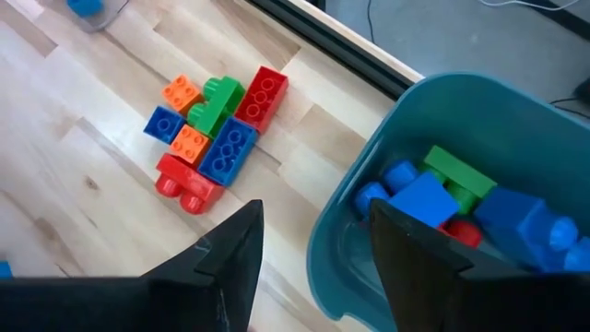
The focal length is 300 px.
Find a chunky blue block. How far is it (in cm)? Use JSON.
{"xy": [531, 233], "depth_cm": 22.0}
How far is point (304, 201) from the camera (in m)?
0.307
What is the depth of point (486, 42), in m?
1.209
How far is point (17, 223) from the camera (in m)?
0.326
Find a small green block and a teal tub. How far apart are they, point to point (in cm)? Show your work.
Small green block: pixel (441, 160), depth ≈ 26.7 cm
Teal tub: pixel (464, 113), depth ≈ 22.9 cm
Offset across the image ≈ 3.6 cm
Depth offset = 26.7 - 22.9 = 3.8 cm
Distance = √(offset across the image² + depth offset²) = √(3.6² + 3.8²) = 5.2 cm
